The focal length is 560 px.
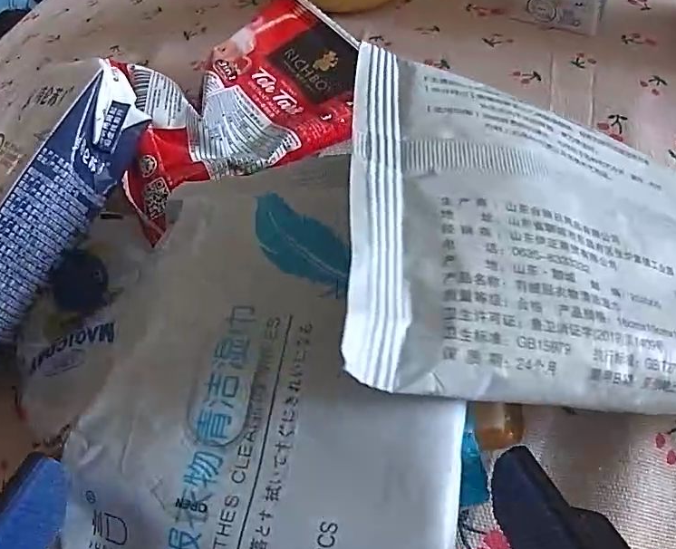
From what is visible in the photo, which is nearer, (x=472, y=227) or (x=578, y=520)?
(x=578, y=520)

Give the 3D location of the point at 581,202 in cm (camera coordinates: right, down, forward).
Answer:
(5.6, -1.7, 11.9)

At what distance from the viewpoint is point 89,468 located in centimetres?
10.7

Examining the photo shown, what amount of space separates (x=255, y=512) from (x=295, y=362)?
1.19 inches

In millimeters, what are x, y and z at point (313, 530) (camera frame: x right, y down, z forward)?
(-4, 46, 92)

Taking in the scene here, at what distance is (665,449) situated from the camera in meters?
0.129

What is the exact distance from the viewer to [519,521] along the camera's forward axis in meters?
0.096

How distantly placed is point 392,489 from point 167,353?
0.057 metres

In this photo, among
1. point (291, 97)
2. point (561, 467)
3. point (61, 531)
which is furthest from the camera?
point (291, 97)

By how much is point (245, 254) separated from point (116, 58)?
0.223m

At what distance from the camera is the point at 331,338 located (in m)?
0.110

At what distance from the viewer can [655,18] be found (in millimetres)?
231

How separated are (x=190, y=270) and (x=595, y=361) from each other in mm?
91

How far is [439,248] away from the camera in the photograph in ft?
0.341

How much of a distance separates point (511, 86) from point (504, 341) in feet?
0.511

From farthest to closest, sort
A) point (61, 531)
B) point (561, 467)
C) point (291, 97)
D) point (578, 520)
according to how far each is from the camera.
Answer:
point (291, 97), point (561, 467), point (61, 531), point (578, 520)

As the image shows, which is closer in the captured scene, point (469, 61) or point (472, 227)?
point (472, 227)

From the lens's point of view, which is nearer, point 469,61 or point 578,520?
point 578,520

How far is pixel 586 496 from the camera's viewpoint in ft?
0.416

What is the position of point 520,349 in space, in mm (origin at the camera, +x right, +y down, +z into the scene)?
(32, 13, 94)

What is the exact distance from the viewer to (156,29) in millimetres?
293

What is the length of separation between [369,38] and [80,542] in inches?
9.20

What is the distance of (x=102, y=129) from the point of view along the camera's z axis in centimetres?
16.2
